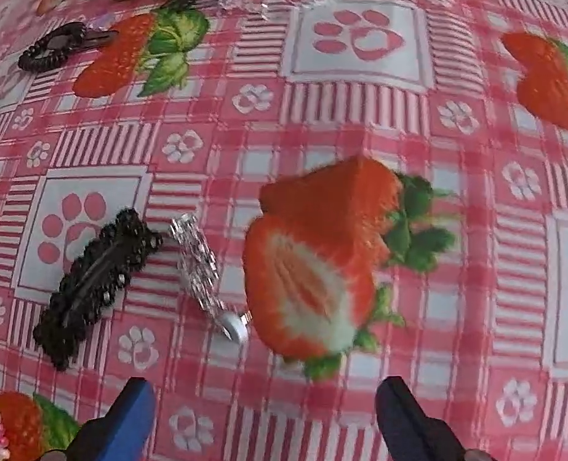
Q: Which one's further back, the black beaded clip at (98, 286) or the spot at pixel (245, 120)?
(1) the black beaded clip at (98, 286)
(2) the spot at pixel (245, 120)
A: (2)
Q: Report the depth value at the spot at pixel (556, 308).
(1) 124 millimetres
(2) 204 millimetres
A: (1)
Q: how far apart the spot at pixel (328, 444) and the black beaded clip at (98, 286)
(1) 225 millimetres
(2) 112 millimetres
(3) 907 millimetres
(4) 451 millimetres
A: (2)
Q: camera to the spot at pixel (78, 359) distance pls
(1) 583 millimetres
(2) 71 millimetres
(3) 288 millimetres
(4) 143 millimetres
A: (4)
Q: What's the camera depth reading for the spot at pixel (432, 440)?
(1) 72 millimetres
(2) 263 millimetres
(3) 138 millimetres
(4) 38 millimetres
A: (1)
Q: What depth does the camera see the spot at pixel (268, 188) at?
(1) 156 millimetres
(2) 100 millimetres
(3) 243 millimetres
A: (1)
